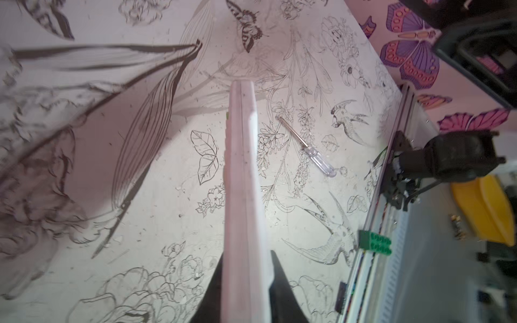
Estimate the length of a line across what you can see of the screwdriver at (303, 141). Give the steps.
True span ~ 14.9 cm
Edge pixels: (281, 116), (333, 176)
Apparent span = sqrt((333 - 281)**2 + (176 - 116)**2) = 79 px
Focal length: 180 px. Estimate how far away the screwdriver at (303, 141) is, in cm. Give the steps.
Depth = focal length * true span / apparent span = 180 * 14.9 / 79 = 33.9 cm
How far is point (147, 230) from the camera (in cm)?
19.5
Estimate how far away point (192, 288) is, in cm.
20.5
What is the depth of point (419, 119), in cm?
57.9
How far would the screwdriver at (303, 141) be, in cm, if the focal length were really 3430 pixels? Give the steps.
Depth = focal length * true span / apparent span = 3430 * 14.9 / 79 = 646.9 cm
